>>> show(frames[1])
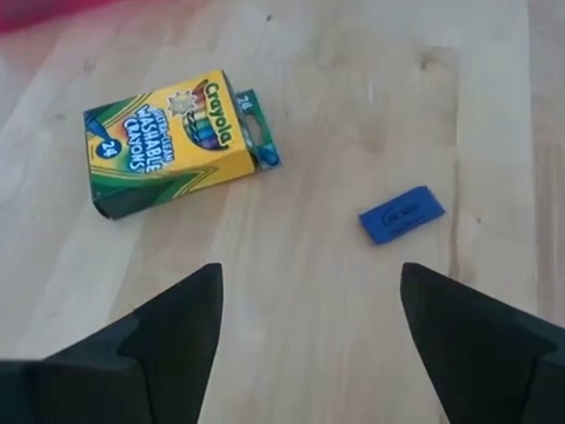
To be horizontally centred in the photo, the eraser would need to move left.
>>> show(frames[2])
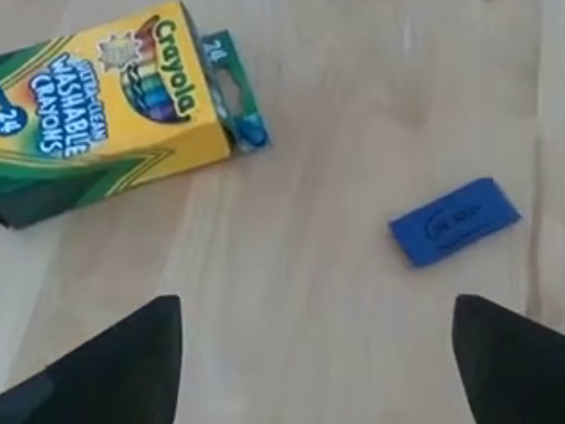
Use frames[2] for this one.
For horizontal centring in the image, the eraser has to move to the left.
